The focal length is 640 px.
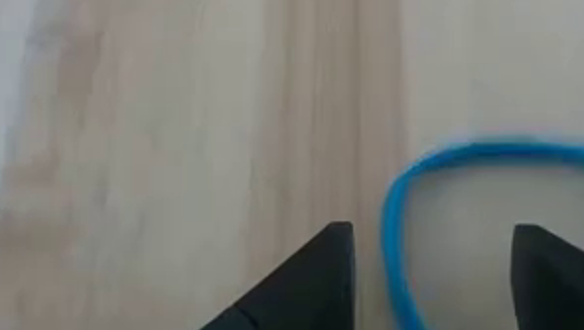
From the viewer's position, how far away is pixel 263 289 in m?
0.082

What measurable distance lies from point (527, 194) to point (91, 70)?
0.089 m

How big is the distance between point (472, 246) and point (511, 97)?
3.4cm

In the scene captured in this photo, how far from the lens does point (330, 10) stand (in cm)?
13.4

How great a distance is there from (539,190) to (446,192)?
0.065 feet

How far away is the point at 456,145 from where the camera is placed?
0.413 feet

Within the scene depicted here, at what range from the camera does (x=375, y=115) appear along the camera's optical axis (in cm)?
12.8

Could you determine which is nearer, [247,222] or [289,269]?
[289,269]

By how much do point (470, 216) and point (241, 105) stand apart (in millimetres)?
50

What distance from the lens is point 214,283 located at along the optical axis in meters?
0.118

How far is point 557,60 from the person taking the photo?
134mm

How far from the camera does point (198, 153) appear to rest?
0.124 m

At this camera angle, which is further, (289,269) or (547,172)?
(547,172)

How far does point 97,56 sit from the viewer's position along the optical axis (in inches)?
5.03

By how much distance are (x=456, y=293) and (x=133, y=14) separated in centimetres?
8.3

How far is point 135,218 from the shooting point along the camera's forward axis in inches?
4.73

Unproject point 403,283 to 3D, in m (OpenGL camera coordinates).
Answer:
(0.021, -0.022, -0.118)

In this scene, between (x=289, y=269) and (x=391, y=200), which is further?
(x=391, y=200)

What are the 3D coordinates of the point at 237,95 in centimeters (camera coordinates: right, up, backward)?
(-1.0, 1.4, -12.8)

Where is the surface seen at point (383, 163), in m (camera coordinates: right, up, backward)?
(0.018, 0.000, -0.126)

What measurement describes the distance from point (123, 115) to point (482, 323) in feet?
0.256
